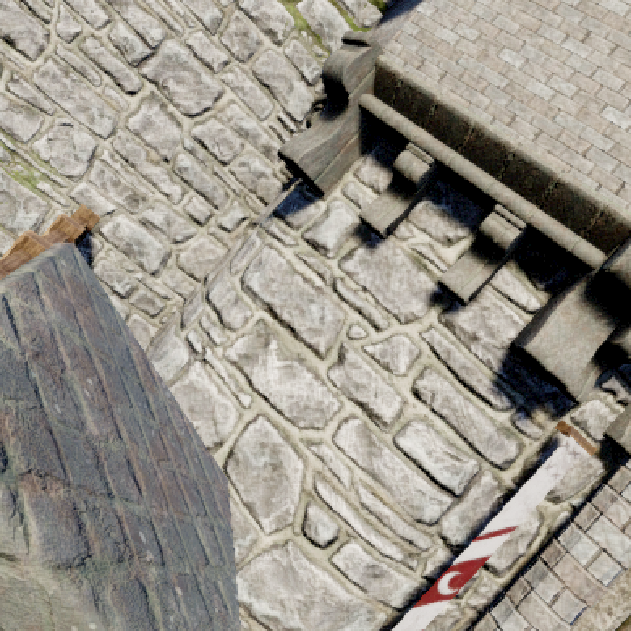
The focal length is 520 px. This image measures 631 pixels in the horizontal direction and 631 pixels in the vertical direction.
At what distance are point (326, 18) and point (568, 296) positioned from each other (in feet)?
15.2

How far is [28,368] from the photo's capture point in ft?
4.25

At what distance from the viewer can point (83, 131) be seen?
20.6 ft

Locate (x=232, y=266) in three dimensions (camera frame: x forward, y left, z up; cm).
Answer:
(608, 93, 57)

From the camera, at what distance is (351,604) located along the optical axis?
4.81 m

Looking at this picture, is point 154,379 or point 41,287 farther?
point 154,379

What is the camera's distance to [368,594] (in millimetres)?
4815

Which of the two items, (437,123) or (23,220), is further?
(23,220)

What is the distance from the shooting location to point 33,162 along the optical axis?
6268 mm

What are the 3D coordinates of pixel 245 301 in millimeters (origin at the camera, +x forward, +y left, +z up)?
(5577, 714, 149)

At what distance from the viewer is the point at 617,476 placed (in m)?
4.79

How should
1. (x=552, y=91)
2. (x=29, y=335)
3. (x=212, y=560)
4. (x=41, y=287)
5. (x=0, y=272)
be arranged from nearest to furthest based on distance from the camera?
(x=29, y=335), (x=41, y=287), (x=212, y=560), (x=0, y=272), (x=552, y=91)

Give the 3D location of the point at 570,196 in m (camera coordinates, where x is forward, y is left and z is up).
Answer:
(4.11, -2.13, 0.99)

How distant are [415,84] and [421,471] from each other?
3603mm

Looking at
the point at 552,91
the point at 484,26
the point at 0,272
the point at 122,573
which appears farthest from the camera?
the point at 484,26

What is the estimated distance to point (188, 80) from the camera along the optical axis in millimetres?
6313

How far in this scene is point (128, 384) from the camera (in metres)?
1.89

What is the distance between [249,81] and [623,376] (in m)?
5.38

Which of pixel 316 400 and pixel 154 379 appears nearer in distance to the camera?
pixel 154 379

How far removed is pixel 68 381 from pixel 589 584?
16.6 ft

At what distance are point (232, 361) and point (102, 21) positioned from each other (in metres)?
4.07

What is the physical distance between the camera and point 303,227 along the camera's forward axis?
5527 millimetres

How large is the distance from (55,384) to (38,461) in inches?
11.4
